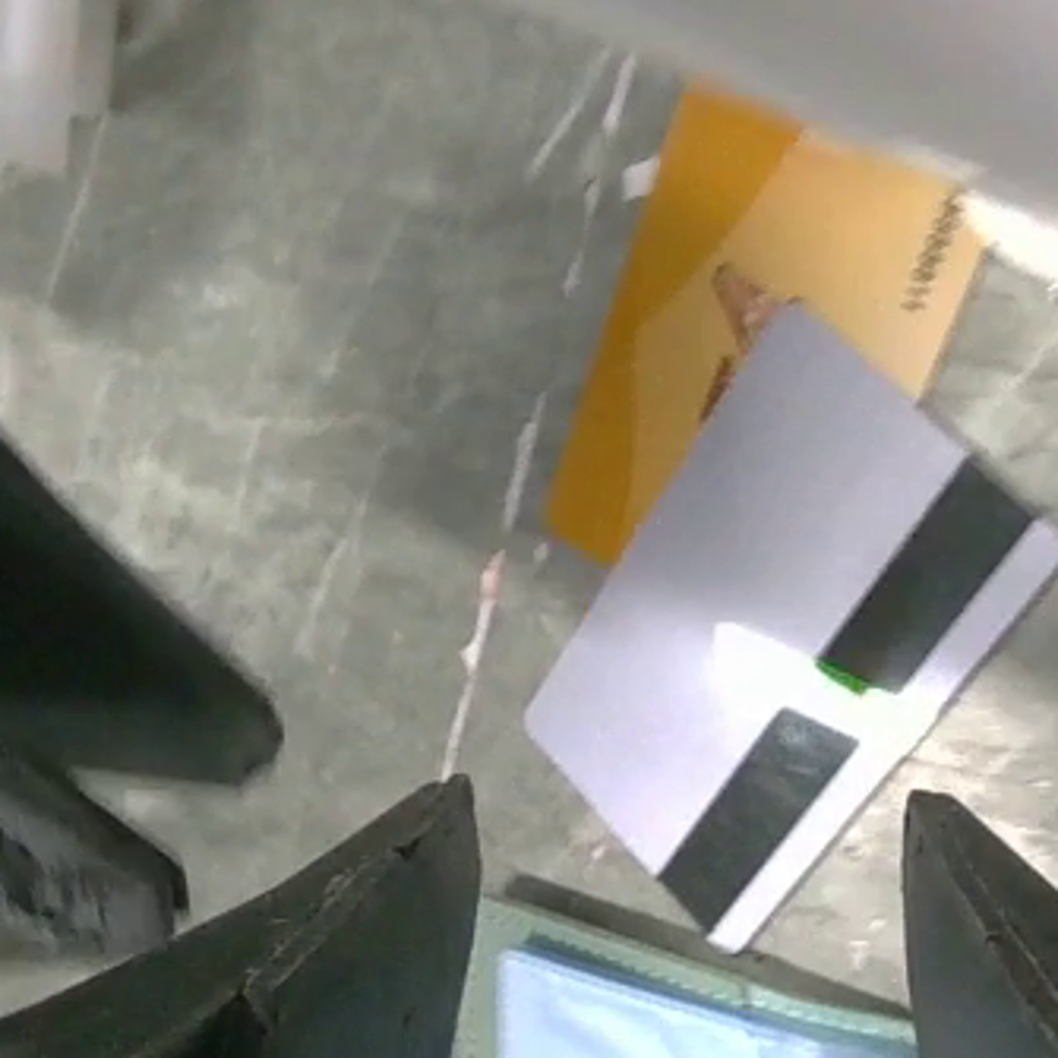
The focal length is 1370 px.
Question: In normalised coordinates running from -1 at the right edge to +1 at the left edge, is the orange credit card at pixel <791, 222>'s horizontal coordinate positive or negative?
Answer: Negative.

Question: If an object sitting exactly at the photo's centre swapped places with the white credit card at pixel <835, 563>, which way would that object move, left or right?
Answer: Right.

Question: Is the horizontal gap from the white credit card at pixel <835, 563> to the right edge bigger than half the image width?
Answer: No.

